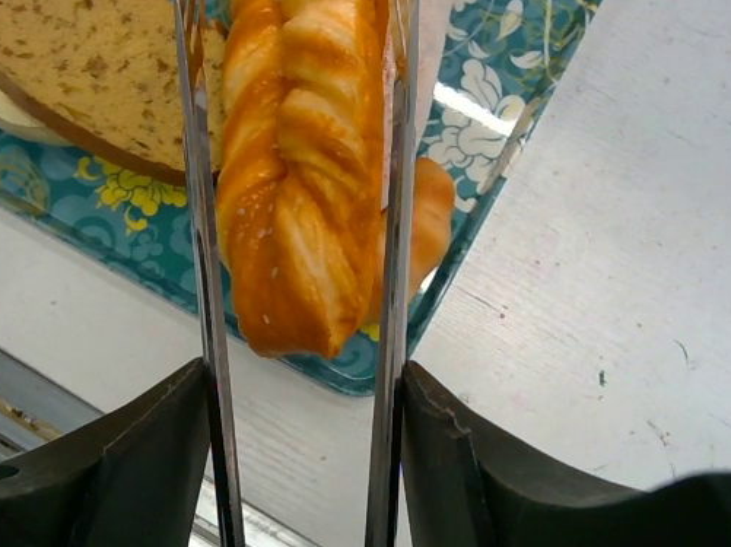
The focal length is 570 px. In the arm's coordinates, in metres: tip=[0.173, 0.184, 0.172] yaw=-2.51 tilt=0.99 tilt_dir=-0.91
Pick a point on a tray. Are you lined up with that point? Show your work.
Tray: at (524, 9)
Going straight down, the gripper lands at: (333, 372)
Error right in the picture ≈ 0.105 m
Error up in the picture ≈ 0.198 m
Picture right, in the arm's axes = (cos(yaw), sin(yaw)) = (cos(-2.51), sin(-2.51)) = (-0.807, -0.590)
Picture up, in the arm's axes = (-sin(yaw), cos(yaw)) = (0.590, -0.807)
Move = error right · picture right + error up · picture up = 0.105 · (-0.807, -0.590) + 0.198 · (0.590, -0.807) = (0.032, -0.222) m
New position = tip + move = (0.173, 0.184) + (0.032, -0.222) = (0.205, -0.038) m
Length of the move = √(0.032² + (-0.222)²) = 0.224 m
Lined up (within 0.02 m)? 0.224 ≥ 0.02, so no
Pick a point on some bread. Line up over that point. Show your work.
Bread: at (80, 32)
Going straight down, the gripper lands at: (333, 372)
Error right in the picture ≈ -0.108 m
Error up in the picture ≈ 0.149 m
Picture right, in the arm's axes = (cos(yaw), sin(yaw)) = (cos(-2.51), sin(-2.51)) = (-0.807, -0.590)
Picture up, in the arm's axes = (-sin(yaw), cos(yaw)) = (0.590, -0.807)
Move = error right · picture right + error up · picture up = -0.108 · (-0.807, -0.590) + 0.149 · (0.590, -0.807) = (0.175, -0.057) m
New position = tip + move = (0.173, 0.184) + (0.175, -0.057) = (0.348, 0.127) m
Length of the move = √(0.175² + (-0.057)²) = 0.184 m
Lined up already (within 0.02 m)? 0.184 ≥ 0.02, so no
